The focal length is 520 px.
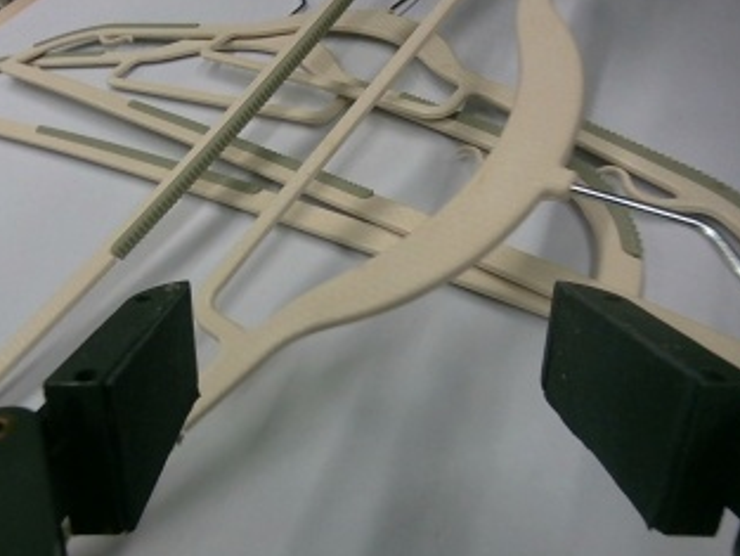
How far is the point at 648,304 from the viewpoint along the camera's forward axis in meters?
0.16

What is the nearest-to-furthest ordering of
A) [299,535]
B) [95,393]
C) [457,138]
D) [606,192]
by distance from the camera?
[95,393], [299,535], [606,192], [457,138]

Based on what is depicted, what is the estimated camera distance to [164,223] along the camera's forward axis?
0.21 metres

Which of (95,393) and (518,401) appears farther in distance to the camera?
(518,401)

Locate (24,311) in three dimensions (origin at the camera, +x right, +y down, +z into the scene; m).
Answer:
(-0.134, 0.013, 0.188)

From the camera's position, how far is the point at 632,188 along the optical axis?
0.606 feet

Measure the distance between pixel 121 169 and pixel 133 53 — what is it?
0.12 meters

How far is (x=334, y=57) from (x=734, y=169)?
0.590ft

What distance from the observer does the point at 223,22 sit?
1.031 feet

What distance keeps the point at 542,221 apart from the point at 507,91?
0.08 metres

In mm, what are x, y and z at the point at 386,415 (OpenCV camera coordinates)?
(4, 39, 146)

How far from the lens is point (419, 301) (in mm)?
168

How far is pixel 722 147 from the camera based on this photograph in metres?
0.19

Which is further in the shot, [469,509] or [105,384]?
[469,509]

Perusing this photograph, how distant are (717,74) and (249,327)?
0.21m

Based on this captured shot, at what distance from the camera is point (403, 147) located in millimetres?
216

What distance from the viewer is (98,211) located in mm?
217

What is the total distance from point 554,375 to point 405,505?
56 mm

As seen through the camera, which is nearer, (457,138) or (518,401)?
(518,401)

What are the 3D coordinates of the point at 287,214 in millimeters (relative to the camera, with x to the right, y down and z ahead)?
(-33, -25, 199)

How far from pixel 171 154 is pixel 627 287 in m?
0.20

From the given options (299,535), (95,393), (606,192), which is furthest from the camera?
(606,192)

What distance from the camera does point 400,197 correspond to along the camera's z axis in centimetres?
19.9
